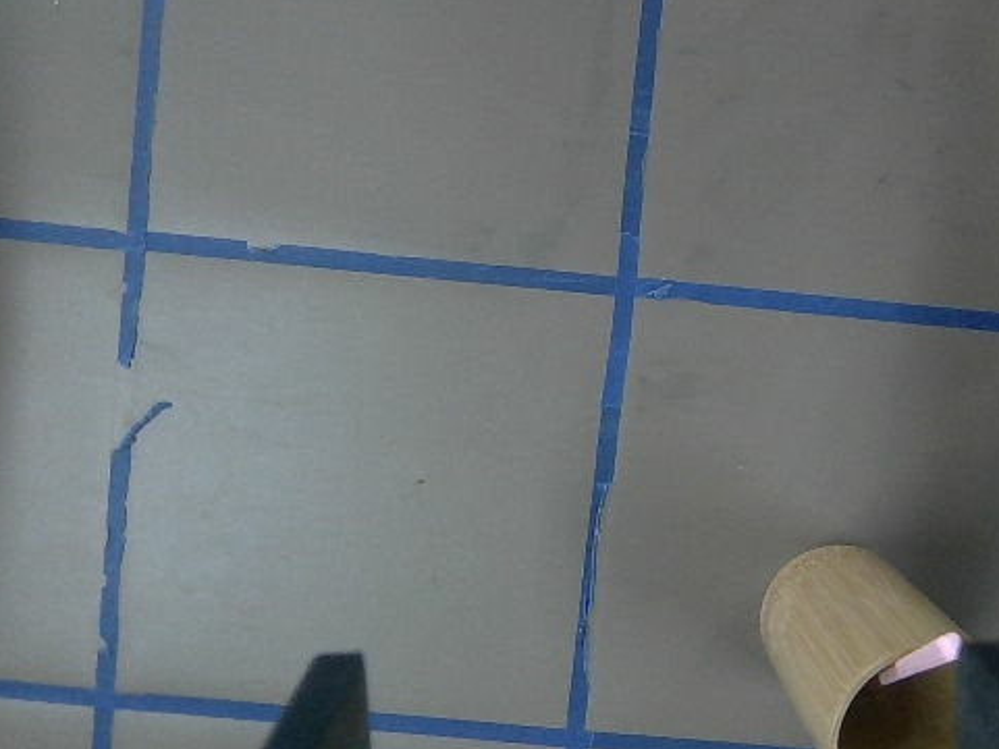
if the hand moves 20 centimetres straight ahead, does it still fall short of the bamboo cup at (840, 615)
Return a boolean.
true
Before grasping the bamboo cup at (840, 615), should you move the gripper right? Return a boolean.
true
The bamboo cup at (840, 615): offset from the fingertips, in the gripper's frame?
right 10.0 centimetres, down 10.1 centimetres, forward 25.4 centimetres
